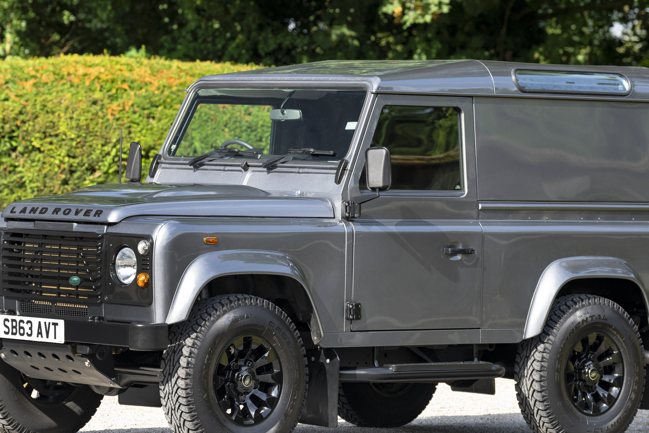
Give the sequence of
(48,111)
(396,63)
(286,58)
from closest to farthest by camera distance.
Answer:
1. (396,63)
2. (48,111)
3. (286,58)

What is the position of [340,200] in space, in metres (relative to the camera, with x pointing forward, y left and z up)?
(13.87, -0.10, 0.09)

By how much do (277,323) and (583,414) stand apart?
120 inches

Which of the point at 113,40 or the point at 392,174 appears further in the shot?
the point at 113,40

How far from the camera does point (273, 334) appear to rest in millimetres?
13124

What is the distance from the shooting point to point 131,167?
1623cm

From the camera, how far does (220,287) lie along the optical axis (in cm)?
1348

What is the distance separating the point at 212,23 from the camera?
1410 inches

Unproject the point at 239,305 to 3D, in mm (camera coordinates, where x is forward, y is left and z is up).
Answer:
(12997, 468, -489)

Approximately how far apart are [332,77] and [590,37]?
23.6 m

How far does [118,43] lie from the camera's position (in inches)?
1431

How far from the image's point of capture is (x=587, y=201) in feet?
51.9

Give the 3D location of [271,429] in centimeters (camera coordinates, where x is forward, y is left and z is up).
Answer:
(1323, 30, -119)

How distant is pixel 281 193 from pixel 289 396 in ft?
4.94

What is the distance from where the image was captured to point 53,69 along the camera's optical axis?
25130 millimetres

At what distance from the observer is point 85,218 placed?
13.0 metres

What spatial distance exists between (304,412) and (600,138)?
3244 millimetres

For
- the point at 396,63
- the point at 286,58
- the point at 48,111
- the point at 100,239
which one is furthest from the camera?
the point at 286,58

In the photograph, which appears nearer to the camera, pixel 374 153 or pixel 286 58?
pixel 374 153

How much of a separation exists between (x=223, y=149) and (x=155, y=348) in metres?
3.15

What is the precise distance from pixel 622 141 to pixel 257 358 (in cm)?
397

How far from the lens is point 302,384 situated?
13.4 m

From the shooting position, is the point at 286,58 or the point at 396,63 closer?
the point at 396,63
